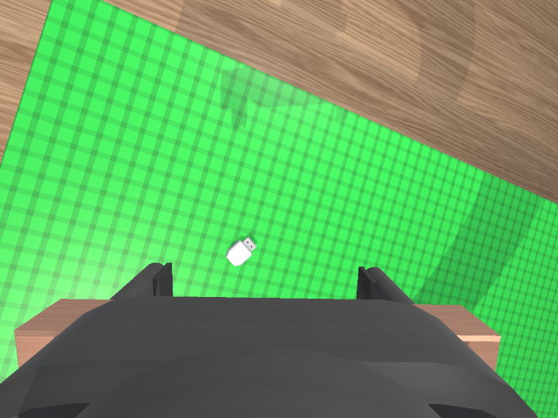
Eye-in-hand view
Input: Give me the direct distance from the plug at (241, 252) to the point at (547, 56). (in cm) Just the number.
Output: 174.3
Input: which of the plug at (241, 252) and the point at (442, 284) does the camera see from farther away
Output: point at (442, 284)
Input: How far does the camera sit from the point at (432, 20), in cm? Just the number.
Output: 114.1
Input: In this picture, how far from the camera is the point at (547, 56), in cm? Just the number.
Output: 134.0
